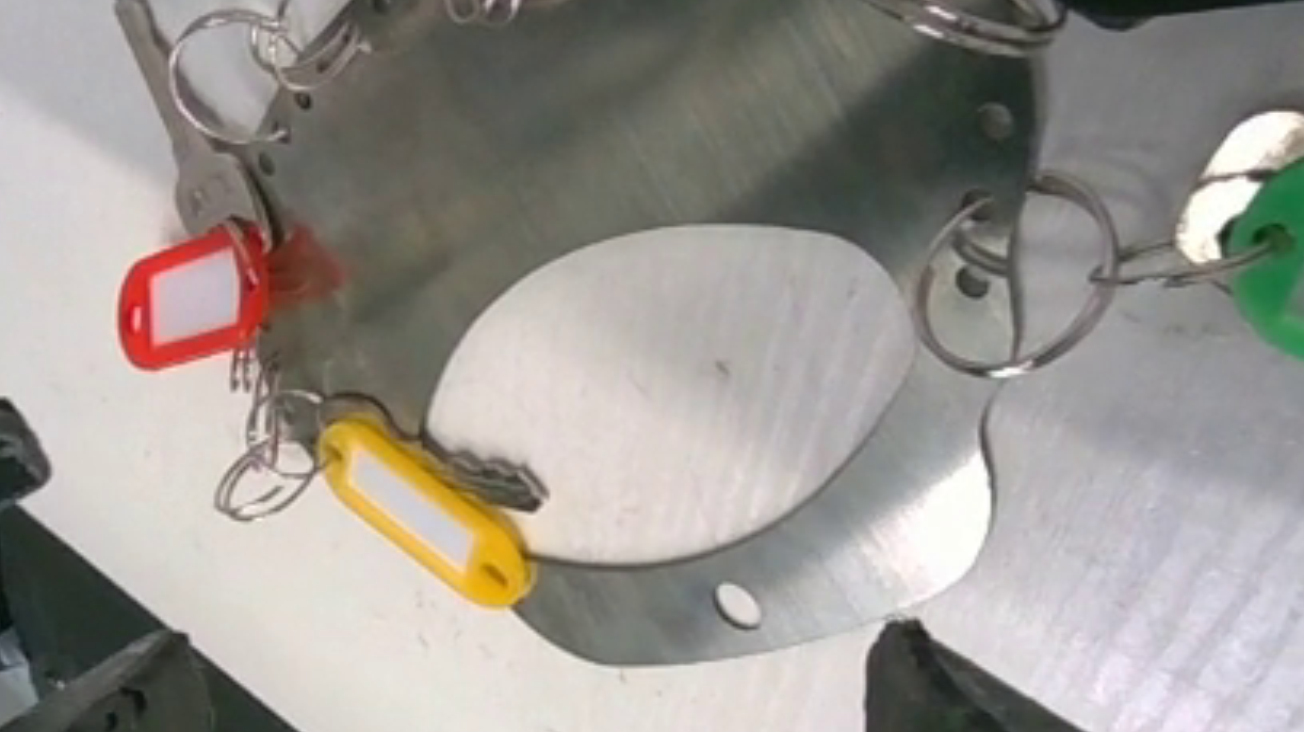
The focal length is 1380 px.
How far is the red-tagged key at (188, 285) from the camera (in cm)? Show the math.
Physical span ≈ 2.2 cm
Edges: (172, 246), (215, 353)
Span in pixels = √((215 − 172)² + (353 − 246)²) = 115 px
Distance = focal length × physical span ÷ span in pixels = 1380 × 2.2 ÷ 115 = 26.4 cm
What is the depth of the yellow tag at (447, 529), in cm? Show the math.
Physical span ≈ 4.9 cm
Edges: (324, 434), (527, 590)
Span in pixels = √((527 − 324)² + (590 − 434)²) = 256 px
Distance = focal length × physical span ÷ span in pixels = 1380 × 4.9 ÷ 256 = 26.4 cm
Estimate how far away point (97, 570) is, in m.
0.39
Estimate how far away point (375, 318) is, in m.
0.24
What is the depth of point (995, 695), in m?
0.12
